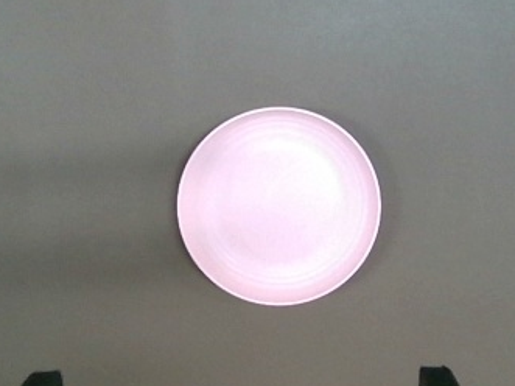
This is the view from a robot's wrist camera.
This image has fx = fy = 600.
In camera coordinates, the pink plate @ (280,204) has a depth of 59.8 centimeters.
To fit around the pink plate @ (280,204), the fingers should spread 19.7 centimeters.
